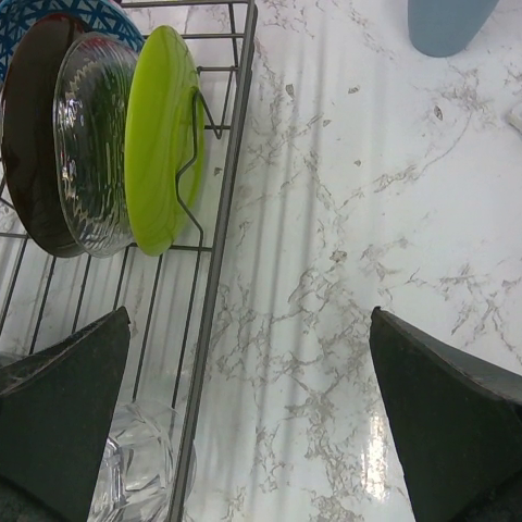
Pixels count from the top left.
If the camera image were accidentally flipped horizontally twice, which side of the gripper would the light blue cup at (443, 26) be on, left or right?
right
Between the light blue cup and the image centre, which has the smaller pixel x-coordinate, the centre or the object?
the centre
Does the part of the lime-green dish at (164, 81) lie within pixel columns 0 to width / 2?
yes
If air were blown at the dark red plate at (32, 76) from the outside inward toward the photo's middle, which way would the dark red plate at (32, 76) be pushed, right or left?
right
